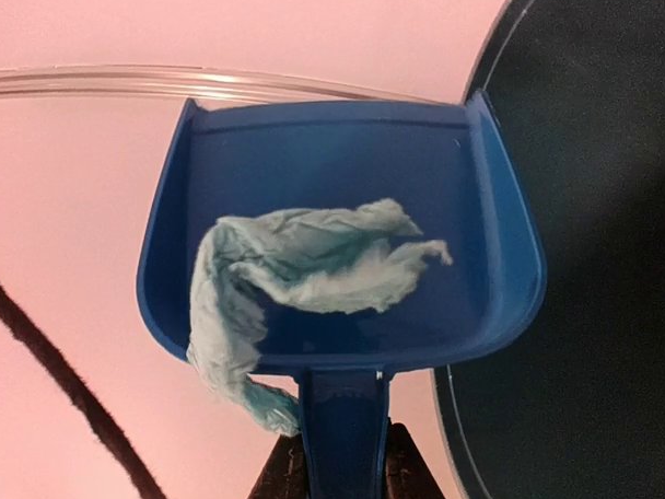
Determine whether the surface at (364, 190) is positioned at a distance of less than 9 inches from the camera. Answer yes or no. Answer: Yes.
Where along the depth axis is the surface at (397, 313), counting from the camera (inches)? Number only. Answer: 4.6
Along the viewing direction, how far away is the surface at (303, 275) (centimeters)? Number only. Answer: 9.3
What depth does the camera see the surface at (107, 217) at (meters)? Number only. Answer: 0.379
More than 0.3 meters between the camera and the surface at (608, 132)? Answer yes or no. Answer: No.
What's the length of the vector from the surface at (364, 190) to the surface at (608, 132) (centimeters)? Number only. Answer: 17.5
